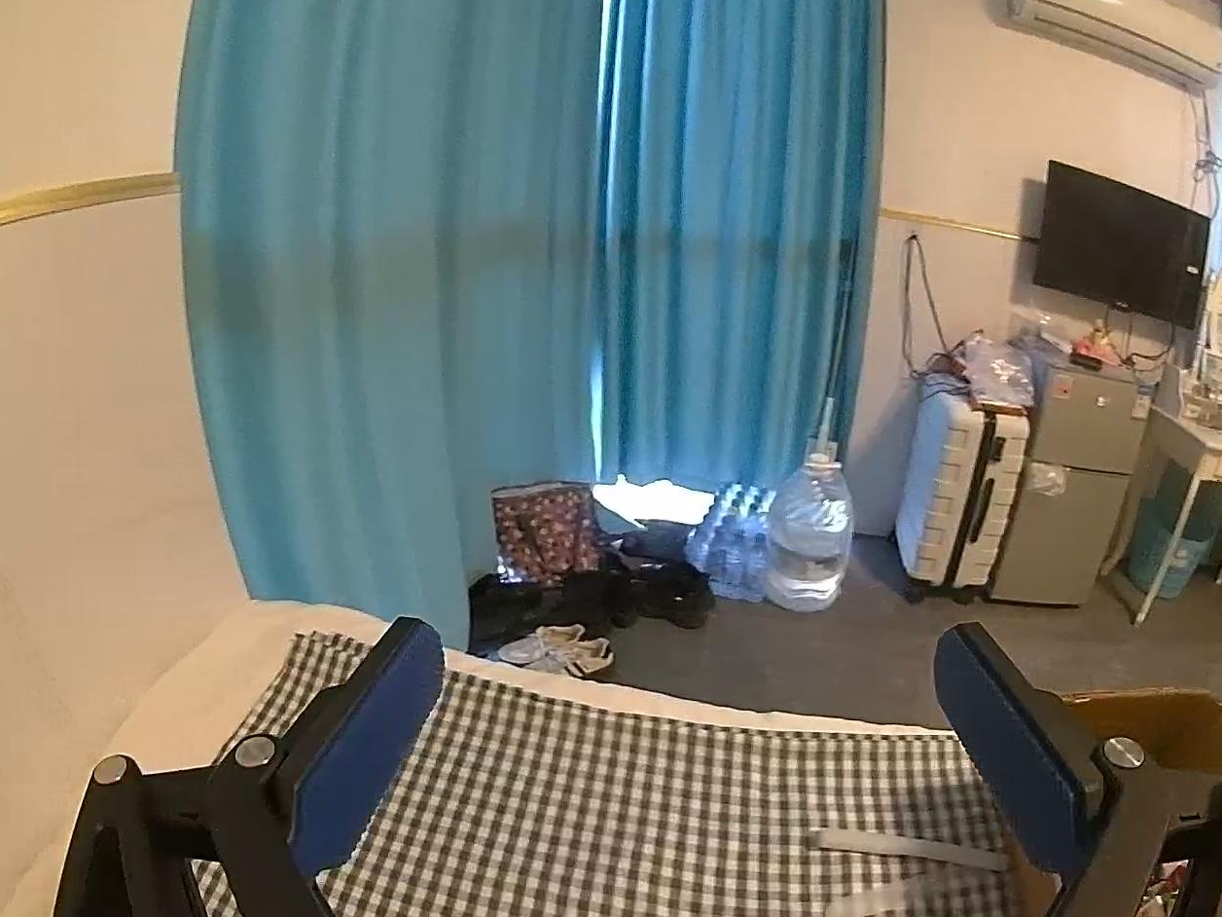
(1) I'd like to know the width of the white bottle at (x=809, y=514). Use inches. Number only.
Solution: 9.1
(2) Q: distance between the white bottle at (x=809, y=514) and the checked cloth at (x=566, y=878)? Use inches. Number only.
Solution: 50.4
(3) Given the white bottle at (x=809, y=514) and the checked cloth, return the one closer to the camera.
Solution: checked cloth
